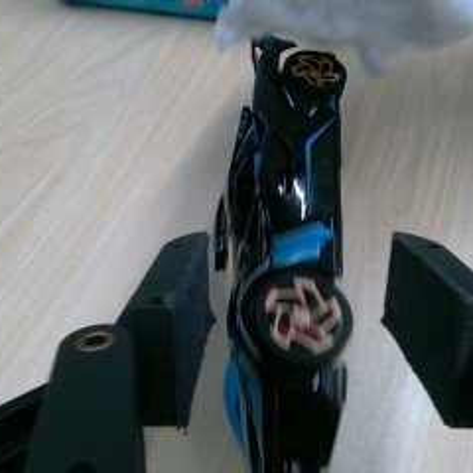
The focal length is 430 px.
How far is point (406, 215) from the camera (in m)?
0.191
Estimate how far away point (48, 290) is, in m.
0.164
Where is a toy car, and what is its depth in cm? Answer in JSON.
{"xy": [278, 215], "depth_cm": 9.7}
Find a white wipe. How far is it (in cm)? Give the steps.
Location: (373, 24)
Endpoints: (217, 34), (470, 34)
Size in the image = 470 - 217 = 253 px
Physical size ≈ 6.8 cm
Depth = focal length × physical size / size in the image = 430 × 6.8 / 253 = 11.6 cm
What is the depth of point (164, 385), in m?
0.074
